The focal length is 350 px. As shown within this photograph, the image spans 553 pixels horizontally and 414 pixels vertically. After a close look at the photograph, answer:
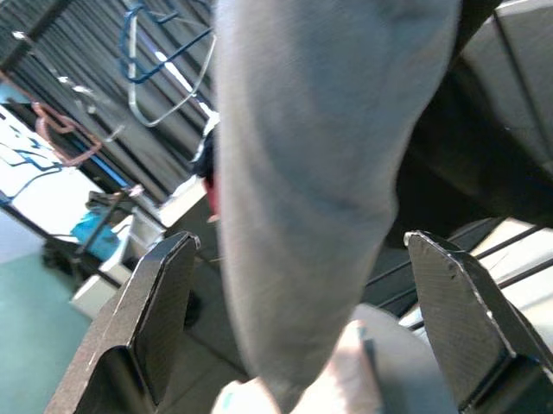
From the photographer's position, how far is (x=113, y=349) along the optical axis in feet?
0.215

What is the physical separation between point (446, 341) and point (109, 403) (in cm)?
7.8

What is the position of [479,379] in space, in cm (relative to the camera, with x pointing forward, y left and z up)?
(7.3, -4.2, -3.7)

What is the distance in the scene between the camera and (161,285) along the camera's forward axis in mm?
79

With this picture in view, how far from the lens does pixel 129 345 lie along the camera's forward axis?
6.6 centimetres

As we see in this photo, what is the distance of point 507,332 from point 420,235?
0.136 feet

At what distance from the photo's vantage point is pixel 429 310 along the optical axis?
9.6cm

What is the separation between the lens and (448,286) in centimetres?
8.7

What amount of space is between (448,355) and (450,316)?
1.0 centimetres

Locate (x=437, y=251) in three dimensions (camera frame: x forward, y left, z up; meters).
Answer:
(0.094, -0.043, -0.012)

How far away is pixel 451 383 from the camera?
0.083 meters

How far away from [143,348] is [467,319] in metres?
0.071

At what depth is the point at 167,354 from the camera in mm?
82

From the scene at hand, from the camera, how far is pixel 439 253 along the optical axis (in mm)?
93

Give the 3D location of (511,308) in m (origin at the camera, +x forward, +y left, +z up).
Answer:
(0.072, -0.048, -0.021)

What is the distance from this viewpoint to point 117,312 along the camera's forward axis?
72mm
